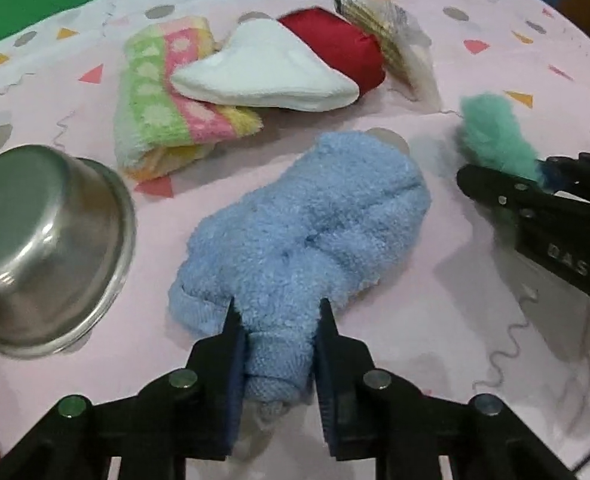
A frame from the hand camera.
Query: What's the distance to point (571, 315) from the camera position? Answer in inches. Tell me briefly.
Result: It's roughly 6.5 in from the lens.
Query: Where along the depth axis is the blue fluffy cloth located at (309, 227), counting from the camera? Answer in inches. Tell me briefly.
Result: Roughly 4.8 in from the viewpoint.
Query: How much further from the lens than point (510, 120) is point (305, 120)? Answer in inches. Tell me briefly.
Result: Point (305, 120) is 1.8 in farther back.
